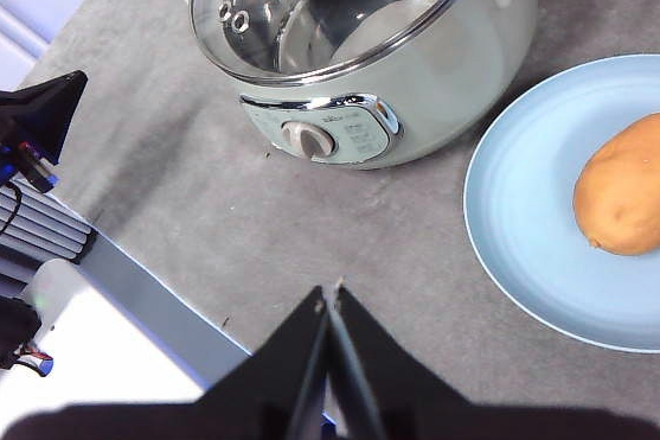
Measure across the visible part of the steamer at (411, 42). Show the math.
True size ~ 24.3 cm
Opposite edges: (198, 42), (530, 42)
Apparent size = 530 - 198 = 332 px
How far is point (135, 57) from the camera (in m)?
0.67
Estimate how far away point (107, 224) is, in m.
0.56
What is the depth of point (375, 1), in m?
0.49
